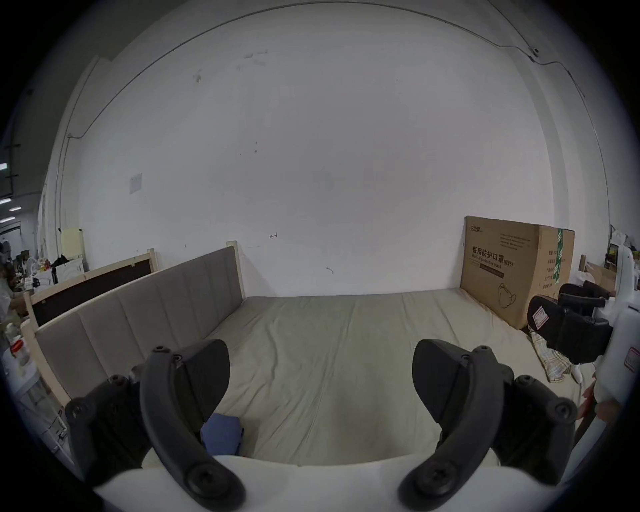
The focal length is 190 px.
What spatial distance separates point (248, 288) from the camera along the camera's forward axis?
1.205 m

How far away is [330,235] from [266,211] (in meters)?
0.409

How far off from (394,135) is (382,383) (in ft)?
4.023

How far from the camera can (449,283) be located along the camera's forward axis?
1.110 meters

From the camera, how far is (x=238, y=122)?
956 mm

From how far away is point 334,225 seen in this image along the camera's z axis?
1.080 m

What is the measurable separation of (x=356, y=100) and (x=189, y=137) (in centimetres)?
117.9

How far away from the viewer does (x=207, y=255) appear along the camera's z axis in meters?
0.828

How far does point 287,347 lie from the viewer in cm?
68.5

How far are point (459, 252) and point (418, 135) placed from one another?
80.8 centimetres

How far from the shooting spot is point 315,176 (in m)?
1.022

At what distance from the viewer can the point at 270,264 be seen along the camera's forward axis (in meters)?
1.157

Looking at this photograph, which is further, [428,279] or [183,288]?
[428,279]

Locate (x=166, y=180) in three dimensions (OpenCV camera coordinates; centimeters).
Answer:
(-117.6, -58.6, 106.3)

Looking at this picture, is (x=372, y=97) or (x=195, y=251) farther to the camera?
(x=195, y=251)

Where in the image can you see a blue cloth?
(222,435)

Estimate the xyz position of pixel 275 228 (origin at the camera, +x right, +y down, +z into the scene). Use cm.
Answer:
(-26.8, -17.0, 110.4)

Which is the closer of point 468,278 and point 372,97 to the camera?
point 372,97
